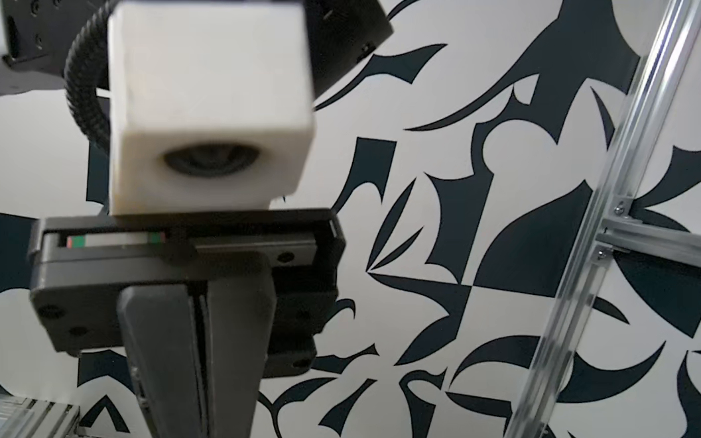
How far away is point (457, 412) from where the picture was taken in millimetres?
783

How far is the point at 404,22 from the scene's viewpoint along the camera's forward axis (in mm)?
666

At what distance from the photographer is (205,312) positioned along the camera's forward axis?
12.0cm

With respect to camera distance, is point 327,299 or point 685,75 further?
point 685,75

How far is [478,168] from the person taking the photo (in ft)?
2.375

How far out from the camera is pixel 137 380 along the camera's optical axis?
11.1 centimetres

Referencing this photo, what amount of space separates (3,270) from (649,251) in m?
0.877

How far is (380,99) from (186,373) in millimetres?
597

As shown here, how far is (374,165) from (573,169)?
0.284 metres

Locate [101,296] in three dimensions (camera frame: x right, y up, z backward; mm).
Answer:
(-72, -21, -116)

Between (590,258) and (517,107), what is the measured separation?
23.1cm

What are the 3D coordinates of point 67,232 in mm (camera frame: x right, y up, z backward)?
(-87, -3, -122)

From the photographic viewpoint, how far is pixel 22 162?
0.552m

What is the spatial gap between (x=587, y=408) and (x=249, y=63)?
2.603 ft

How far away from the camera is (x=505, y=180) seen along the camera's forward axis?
2.417ft

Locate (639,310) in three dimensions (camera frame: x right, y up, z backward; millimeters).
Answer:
(360, -121, -701)

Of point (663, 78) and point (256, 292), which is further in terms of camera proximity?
point (663, 78)

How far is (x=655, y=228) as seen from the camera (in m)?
0.680

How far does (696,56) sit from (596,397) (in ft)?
1.393

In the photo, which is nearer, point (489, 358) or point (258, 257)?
point (258, 257)

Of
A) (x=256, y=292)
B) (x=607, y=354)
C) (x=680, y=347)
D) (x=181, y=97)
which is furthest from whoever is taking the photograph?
(x=607, y=354)

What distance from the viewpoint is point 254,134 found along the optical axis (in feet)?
0.231

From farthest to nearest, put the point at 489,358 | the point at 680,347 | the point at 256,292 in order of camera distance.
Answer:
the point at 489,358 > the point at 680,347 > the point at 256,292
